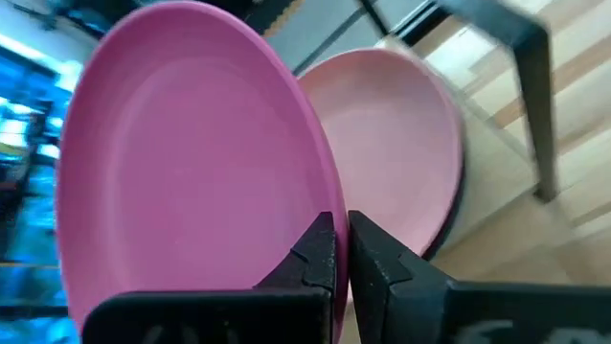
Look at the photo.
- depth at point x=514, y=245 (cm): 22
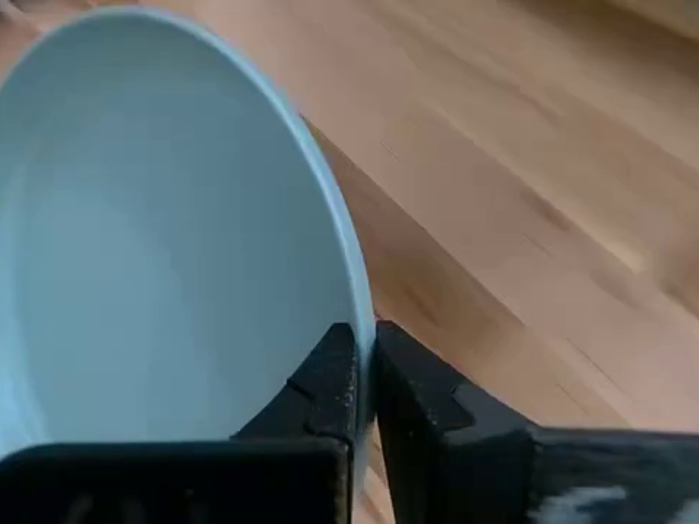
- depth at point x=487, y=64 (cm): 23
